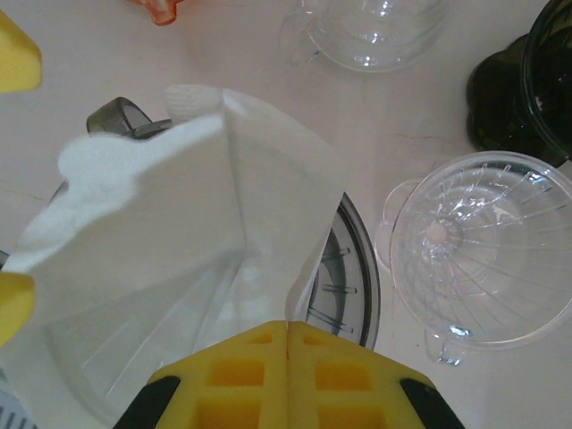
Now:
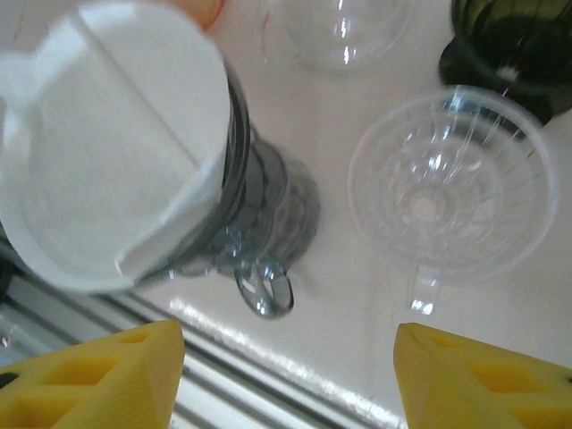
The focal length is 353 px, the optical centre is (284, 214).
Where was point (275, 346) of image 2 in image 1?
hidden
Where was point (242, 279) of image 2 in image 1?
hidden
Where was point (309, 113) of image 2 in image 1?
[323, 117]
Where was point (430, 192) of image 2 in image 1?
[442, 218]
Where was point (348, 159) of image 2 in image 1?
[363, 175]
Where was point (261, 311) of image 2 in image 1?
hidden
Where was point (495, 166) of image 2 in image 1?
[527, 223]
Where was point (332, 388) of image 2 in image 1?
hidden
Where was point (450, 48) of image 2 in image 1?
[485, 64]
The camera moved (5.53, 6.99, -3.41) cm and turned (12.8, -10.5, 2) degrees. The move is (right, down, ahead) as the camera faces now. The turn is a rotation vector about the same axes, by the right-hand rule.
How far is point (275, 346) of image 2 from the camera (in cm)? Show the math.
Same point in image 1: hidden, so can't triangulate
Depth ≈ 27.8 cm
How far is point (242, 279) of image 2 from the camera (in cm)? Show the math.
Same point in image 1: hidden, so can't triangulate
Depth ≈ 21.2 cm
